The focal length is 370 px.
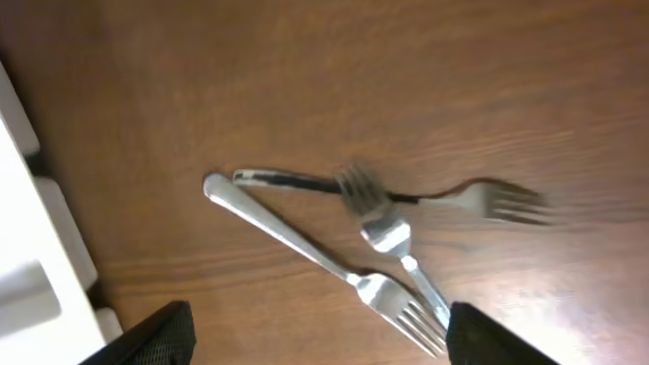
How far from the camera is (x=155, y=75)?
0.248 m

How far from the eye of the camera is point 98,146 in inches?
10.18

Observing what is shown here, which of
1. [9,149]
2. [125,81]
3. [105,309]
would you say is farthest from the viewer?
[105,309]

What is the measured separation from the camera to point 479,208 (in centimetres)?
24.2

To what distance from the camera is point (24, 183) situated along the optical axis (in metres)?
0.214

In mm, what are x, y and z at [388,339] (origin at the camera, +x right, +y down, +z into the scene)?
(45, 111, 261)

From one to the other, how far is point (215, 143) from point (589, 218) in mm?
249

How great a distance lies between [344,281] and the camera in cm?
25.7

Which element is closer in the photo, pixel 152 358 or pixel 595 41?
pixel 152 358

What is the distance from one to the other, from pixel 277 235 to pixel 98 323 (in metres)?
0.125

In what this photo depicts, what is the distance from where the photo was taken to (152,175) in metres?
0.258

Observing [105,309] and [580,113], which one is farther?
[105,309]

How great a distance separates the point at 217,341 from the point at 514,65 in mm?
278

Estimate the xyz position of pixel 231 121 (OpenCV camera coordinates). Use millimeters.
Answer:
(-63, -41, 248)

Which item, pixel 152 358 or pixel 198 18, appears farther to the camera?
pixel 198 18

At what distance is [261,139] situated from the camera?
248 mm

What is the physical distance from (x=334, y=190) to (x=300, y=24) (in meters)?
0.109

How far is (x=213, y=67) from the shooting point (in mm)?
243

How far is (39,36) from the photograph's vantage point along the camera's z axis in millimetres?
250

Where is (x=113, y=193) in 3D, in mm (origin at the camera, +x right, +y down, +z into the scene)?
(-153, 8, 263)

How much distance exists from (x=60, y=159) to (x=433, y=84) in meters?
0.266

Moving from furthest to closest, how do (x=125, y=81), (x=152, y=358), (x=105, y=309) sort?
(x=105, y=309), (x=125, y=81), (x=152, y=358)

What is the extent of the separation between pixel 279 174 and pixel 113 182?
0.122 metres
